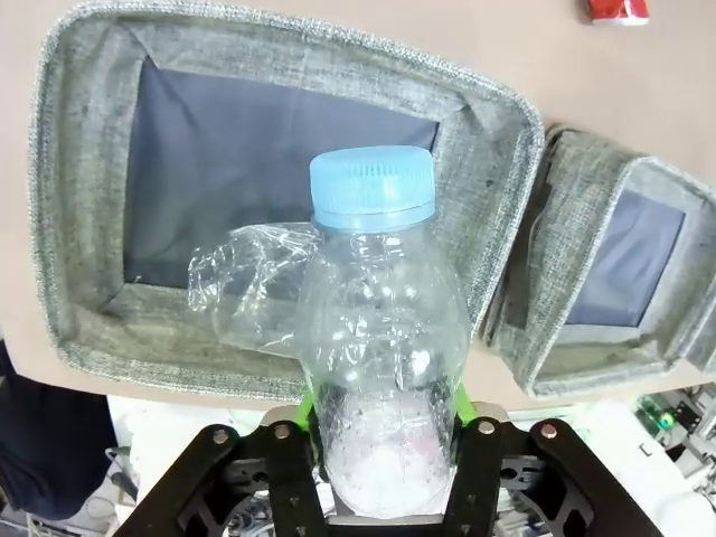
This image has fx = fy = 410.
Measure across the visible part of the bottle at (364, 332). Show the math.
Actual span ~ 4.8 cm
Edges: (294, 332), (468, 332)
Apparent span = 468 - 294 = 174 px
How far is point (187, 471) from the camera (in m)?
0.089
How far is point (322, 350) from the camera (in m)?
0.104
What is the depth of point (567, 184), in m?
0.268
